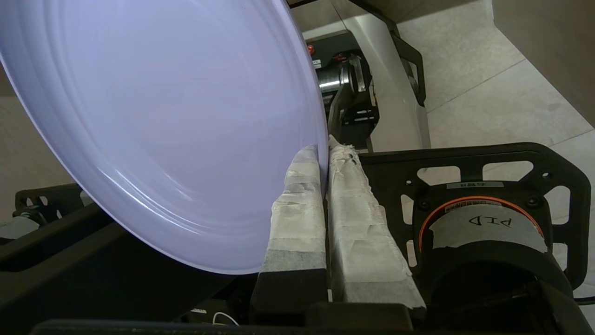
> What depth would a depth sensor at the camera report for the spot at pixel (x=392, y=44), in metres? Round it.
roughly 0.83 meters
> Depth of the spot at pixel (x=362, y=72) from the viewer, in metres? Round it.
roughly 0.89 meters
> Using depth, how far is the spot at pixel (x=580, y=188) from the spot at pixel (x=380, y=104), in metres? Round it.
roughly 0.67 meters
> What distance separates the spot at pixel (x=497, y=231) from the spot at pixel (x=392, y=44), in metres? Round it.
roughly 0.71 meters
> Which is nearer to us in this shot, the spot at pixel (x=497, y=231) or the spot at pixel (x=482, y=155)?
the spot at pixel (x=497, y=231)
